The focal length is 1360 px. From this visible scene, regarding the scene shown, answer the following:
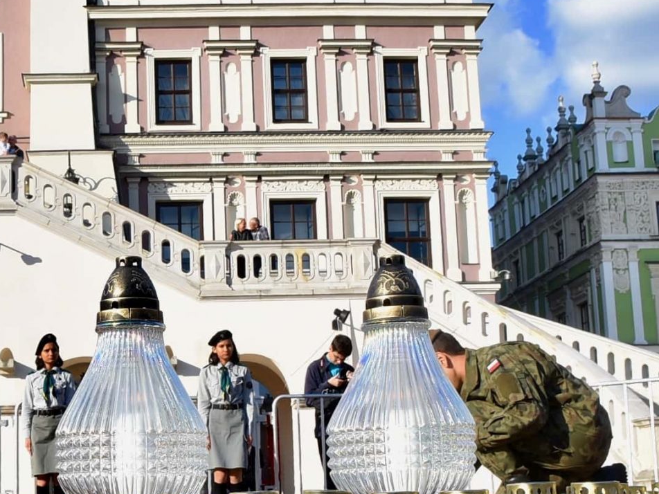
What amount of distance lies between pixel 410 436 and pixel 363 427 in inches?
6.9

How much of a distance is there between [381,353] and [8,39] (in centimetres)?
2385

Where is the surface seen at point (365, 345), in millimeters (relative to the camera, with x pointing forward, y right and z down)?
(5260, 132, 373)

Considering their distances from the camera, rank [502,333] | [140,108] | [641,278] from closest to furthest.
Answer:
[502,333] < [140,108] < [641,278]

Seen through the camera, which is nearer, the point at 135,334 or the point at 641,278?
the point at 135,334

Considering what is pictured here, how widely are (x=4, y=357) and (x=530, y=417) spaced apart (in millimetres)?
12445

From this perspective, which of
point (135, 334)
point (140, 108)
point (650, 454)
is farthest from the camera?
point (140, 108)

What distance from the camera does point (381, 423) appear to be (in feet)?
16.2

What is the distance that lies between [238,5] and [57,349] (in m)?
20.0

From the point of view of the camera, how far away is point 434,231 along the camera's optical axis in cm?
2867

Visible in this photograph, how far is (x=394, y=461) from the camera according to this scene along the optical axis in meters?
4.89

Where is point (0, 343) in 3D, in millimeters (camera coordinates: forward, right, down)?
(18350, -4491, 1333)

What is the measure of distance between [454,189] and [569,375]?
2150 cm

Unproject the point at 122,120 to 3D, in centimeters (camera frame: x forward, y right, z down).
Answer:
(2824, -430, -266)

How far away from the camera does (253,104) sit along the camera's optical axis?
28.9 meters

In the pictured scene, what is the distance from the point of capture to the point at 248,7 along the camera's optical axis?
95.2 ft

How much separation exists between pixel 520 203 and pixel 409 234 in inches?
790

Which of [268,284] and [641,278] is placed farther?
[641,278]

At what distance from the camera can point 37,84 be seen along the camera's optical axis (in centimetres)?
2707

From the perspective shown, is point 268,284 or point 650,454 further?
point 268,284

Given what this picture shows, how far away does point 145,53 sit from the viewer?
28.6m

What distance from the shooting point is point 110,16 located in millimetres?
28507

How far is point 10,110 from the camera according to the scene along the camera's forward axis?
2705 centimetres
